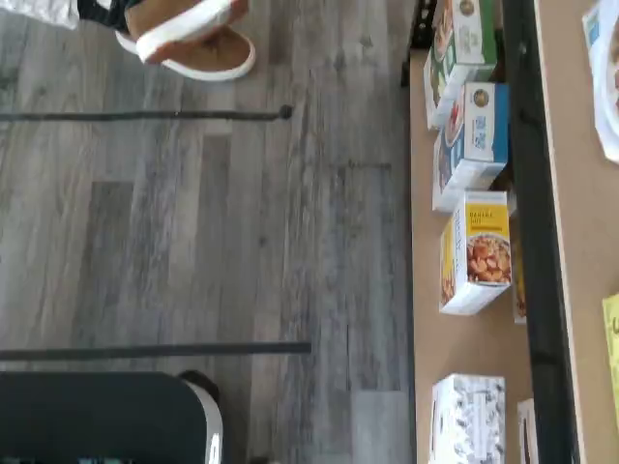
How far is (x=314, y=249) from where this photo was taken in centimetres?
107.7

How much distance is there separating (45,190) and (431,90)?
755 mm

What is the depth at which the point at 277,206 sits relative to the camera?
1108 mm

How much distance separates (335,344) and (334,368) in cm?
4.1

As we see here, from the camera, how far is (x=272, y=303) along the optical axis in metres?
1.047

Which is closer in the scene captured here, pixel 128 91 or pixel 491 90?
pixel 491 90

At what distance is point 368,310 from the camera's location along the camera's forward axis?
1038mm

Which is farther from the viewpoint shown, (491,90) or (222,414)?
(222,414)

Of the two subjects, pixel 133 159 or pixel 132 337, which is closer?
pixel 132 337

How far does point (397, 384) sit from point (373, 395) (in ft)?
0.146

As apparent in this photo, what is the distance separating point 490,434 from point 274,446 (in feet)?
1.271

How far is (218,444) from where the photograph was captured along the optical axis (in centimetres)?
70.9

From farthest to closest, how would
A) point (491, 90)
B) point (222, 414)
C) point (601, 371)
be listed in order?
point (222, 414) → point (491, 90) → point (601, 371)

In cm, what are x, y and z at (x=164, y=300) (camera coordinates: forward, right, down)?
(105.6, -27.7, 10.4)

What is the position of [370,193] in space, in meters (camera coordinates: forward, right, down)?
(1.111, 0.102, -0.093)

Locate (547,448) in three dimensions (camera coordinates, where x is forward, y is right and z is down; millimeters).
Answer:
(324, 127, 113)

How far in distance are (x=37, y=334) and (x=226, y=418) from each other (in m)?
0.374

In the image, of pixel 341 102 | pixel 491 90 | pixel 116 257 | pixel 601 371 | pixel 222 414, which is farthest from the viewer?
pixel 341 102

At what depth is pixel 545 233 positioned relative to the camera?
33.9cm

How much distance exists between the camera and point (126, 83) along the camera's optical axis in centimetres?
121.5

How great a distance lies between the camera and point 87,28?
126.6cm

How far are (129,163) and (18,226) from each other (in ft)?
0.773

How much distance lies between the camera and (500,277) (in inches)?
30.49
